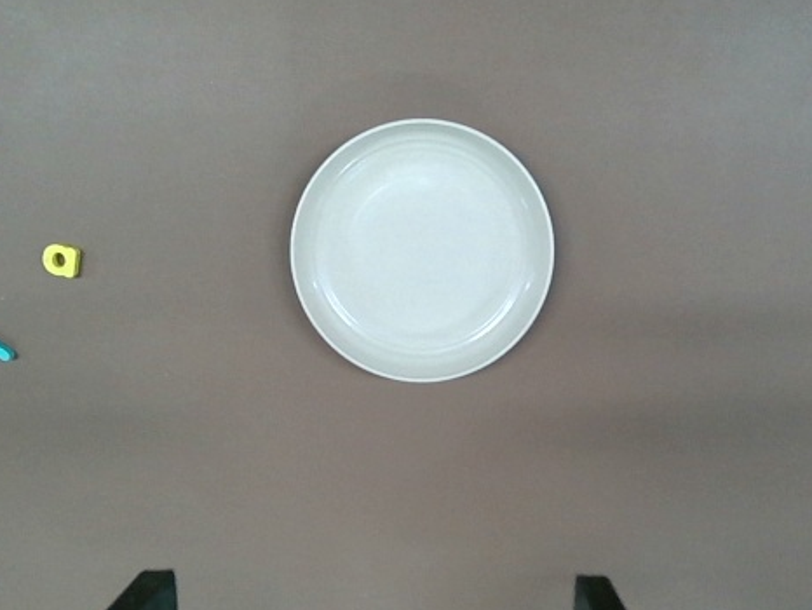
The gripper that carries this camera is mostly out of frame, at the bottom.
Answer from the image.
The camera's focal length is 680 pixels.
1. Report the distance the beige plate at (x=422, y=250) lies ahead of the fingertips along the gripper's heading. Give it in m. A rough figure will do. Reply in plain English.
Looking down the gripper's axis, the fingertips are behind the beige plate at (x=422, y=250) by 0.37m.
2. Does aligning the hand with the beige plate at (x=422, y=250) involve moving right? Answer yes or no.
Yes.
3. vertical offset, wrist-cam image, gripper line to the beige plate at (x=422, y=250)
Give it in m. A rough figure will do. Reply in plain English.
For the arm to point straight at the beige plate at (x=422, y=250), its up/down shift in the gripper's own frame is 0.09m up.
